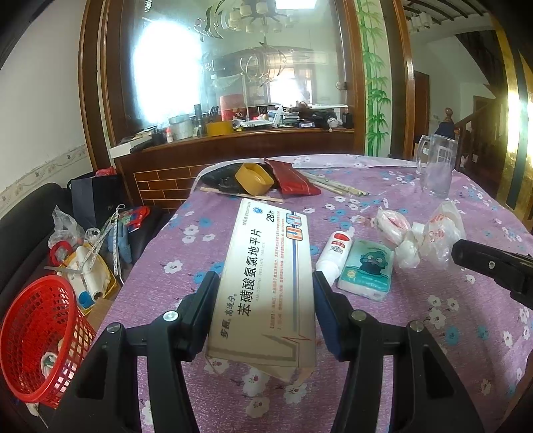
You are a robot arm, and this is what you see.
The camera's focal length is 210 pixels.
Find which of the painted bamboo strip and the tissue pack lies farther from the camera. the painted bamboo strip
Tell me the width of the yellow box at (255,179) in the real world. 73 mm
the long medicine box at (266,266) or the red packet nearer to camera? the long medicine box
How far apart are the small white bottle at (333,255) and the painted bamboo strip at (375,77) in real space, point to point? 967 mm
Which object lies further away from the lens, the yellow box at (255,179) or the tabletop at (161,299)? the yellow box
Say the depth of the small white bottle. 208 mm
